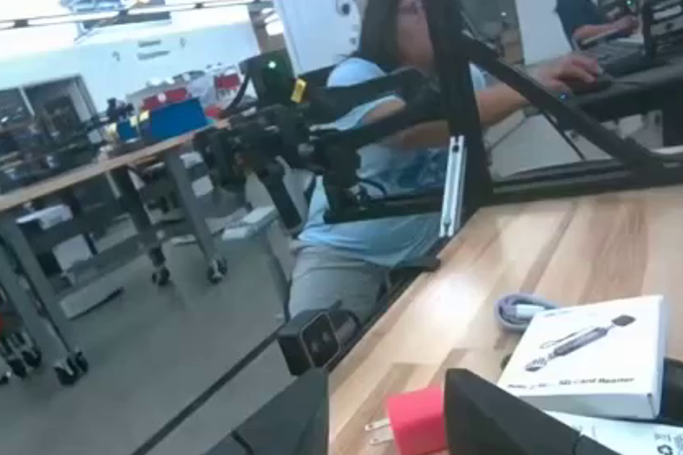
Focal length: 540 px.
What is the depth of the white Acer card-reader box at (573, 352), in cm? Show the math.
Real span: about 8.8 cm
Opposite edges: (517, 349), (662, 358)
Span in the image = sqrt((662 - 517)^2 + (358 - 349)^2) = 145 px
Distance from the camera = focal length * real span / span in the image = 540 * 8.8 / 145 = 32.8 cm
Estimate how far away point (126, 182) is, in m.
3.322
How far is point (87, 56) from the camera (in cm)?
396.2
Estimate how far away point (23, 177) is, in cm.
285.0
